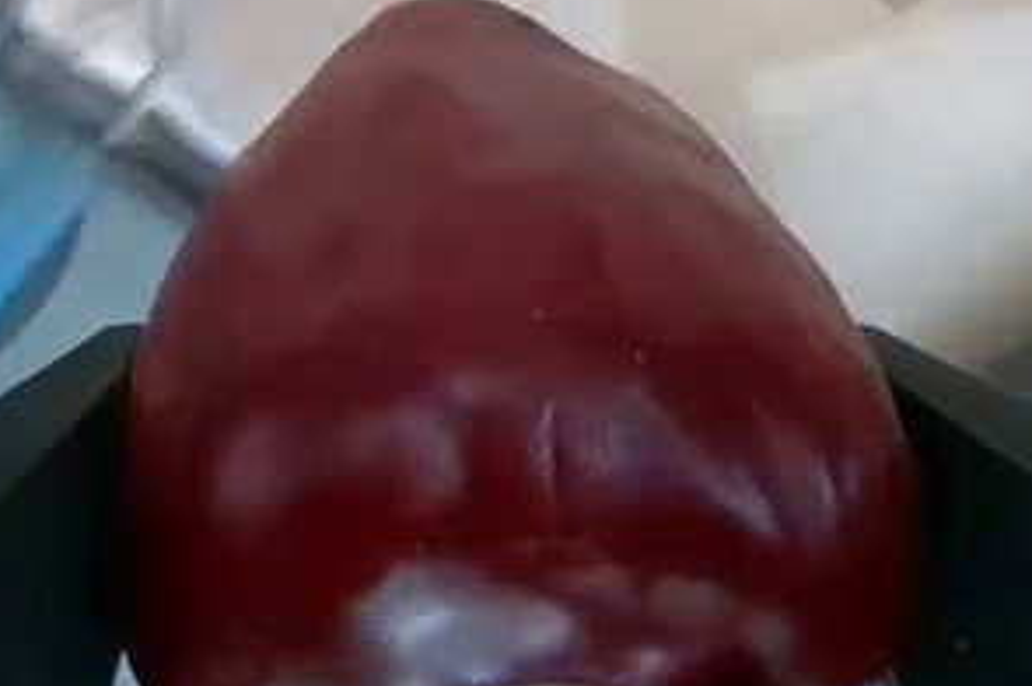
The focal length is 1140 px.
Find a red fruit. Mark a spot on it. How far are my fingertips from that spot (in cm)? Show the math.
Where the fingertips would meet: at (484, 387), depth ≈ 10.9 cm
Red fruit: at (519, 467), depth ≈ 7.1 cm
Ahead = object depth - fingertip depth = 7.1 - 10.9 = -3.8 cm
Right of the fingertips ≈ -0.1 cm
Down from the fingertips ≈ -0.1 cm
Straight-line distance = sqrt(ahead^2 + right^2 + down^2) = sqrt((-3.8)^2 + (-0.1)^2 + (-0.1)^2) = 3.8 cm
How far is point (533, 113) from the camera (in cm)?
8.9
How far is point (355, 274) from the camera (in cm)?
8.0
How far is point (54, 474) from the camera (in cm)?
8.1
